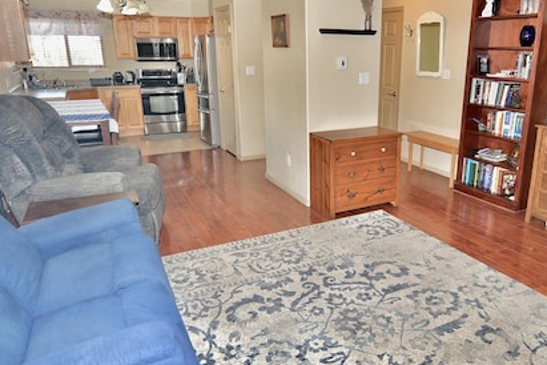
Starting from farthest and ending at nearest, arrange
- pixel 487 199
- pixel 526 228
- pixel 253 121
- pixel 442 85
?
pixel 253 121
pixel 442 85
pixel 487 199
pixel 526 228

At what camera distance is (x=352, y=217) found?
148 inches

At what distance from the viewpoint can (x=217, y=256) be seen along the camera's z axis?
320cm

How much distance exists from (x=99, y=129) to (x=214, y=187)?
132cm

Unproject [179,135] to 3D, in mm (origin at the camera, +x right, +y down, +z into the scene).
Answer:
(-1692, -875, 8053)

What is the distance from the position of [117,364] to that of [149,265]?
79cm

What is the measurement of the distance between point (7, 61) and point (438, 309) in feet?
20.3

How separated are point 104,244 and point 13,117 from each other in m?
1.23

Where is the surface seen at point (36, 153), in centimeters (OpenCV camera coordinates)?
(-155, -19, 304)

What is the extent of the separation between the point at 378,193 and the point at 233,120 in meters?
2.91

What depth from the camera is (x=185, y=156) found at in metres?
6.37

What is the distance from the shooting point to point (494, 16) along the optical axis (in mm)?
3786

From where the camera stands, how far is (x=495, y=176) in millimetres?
3986

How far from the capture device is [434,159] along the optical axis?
515 cm

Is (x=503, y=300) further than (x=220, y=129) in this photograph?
No

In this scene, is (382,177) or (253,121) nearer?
(382,177)

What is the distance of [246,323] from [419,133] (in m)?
3.62

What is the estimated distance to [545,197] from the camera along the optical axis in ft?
11.1

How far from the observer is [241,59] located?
572cm

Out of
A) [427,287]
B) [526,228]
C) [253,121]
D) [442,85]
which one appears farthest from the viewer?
[253,121]

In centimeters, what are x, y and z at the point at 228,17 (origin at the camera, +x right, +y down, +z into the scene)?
(-59, -224, 585)

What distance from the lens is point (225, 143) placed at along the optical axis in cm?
662

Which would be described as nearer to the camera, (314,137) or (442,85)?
(314,137)
